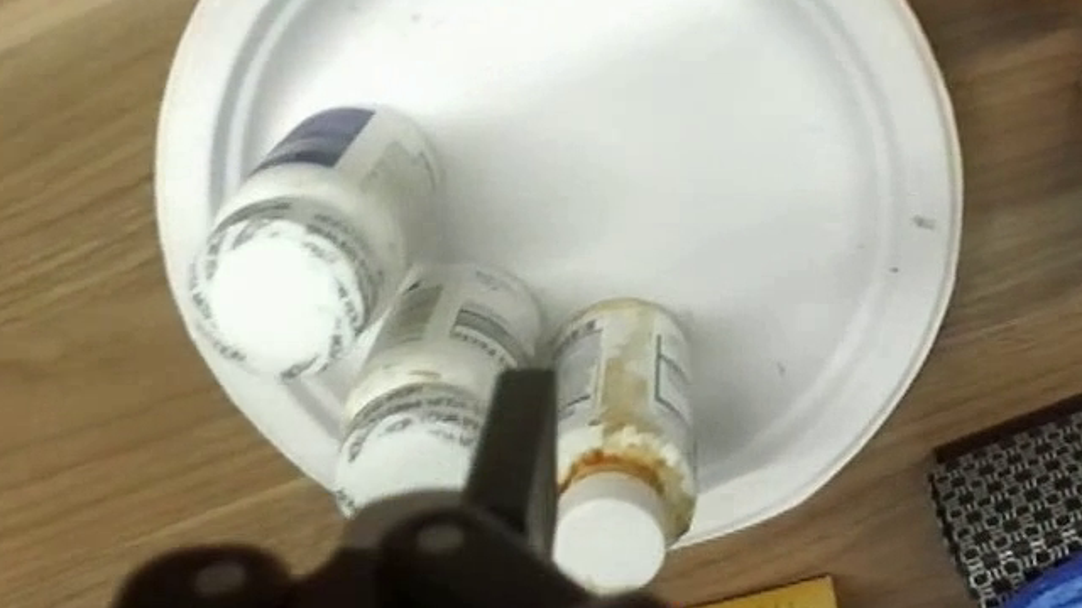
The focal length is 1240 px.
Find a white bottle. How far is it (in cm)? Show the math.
Position in the image: (318, 238)
Opposite edges: (242, 184), (389, 292)
Apparent span = √((389 - 242)² + (292 - 184)²) = 182 px
Real span ≈ 4.1 cm
Distance from the camera = focal length × real span / apparent span = 1240 × 4.1 / 182 = 27.9 cm
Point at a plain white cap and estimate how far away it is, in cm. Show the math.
Position in the image: (281, 298)
Opposite edges: (220, 250), (349, 347)
Apparent span = √((349 - 220)² + (347 - 250)²) = 161 px
Real span ≈ 3.6 cm
Distance from the camera = focal length × real span / apparent span = 1240 × 3.6 / 161 = 27.7 cm
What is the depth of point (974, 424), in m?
0.382
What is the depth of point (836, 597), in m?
0.404
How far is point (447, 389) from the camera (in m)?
0.299
